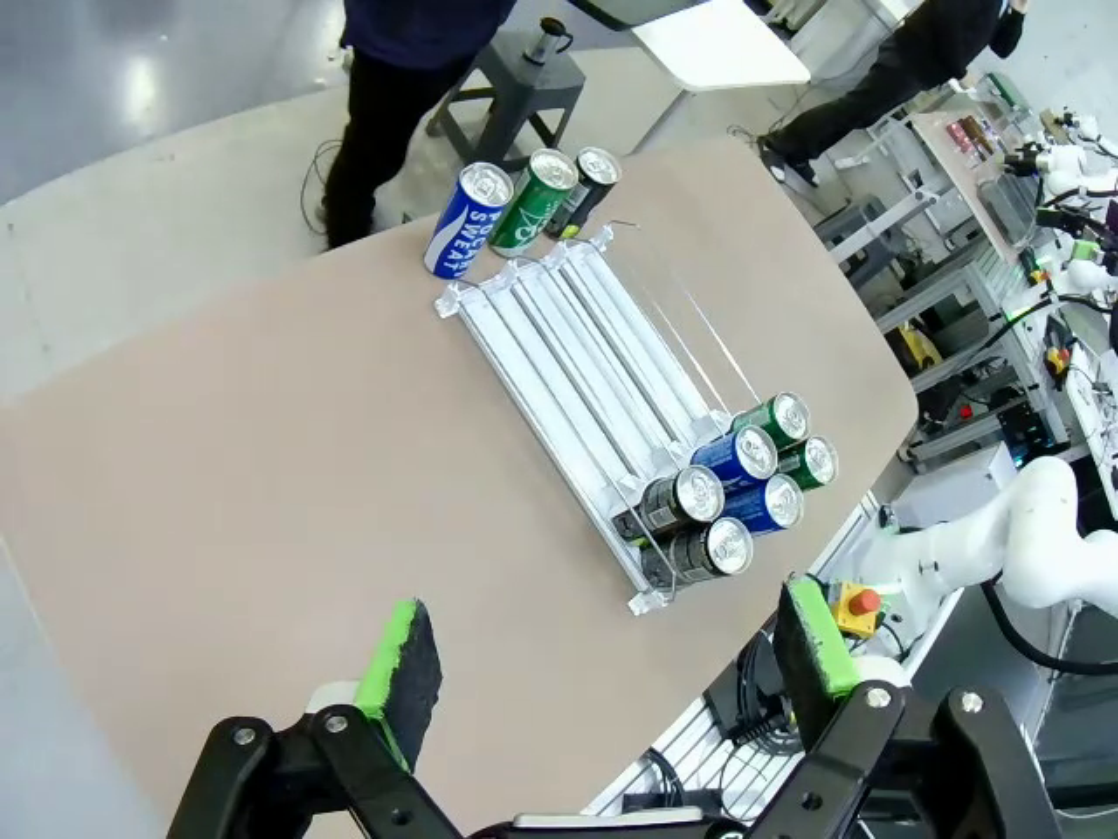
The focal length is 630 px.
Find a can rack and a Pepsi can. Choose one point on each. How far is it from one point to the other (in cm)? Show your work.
Can rack: pixel (591, 374), depth: about 68.3 cm
Pepsi can: pixel (771, 506), depth: about 55.6 cm
Gap in the image plane: about 20.5 cm
Depth gap = 68.3 - 55.6 = 12.7 cm
Distance = sqrt(gap in the image plane^2 + depth gap^2) = sqrt(20.5^2 + 12.7^2) = 24.1 cm
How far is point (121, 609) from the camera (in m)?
0.417
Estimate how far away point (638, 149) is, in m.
1.545
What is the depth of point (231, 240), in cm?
147.4
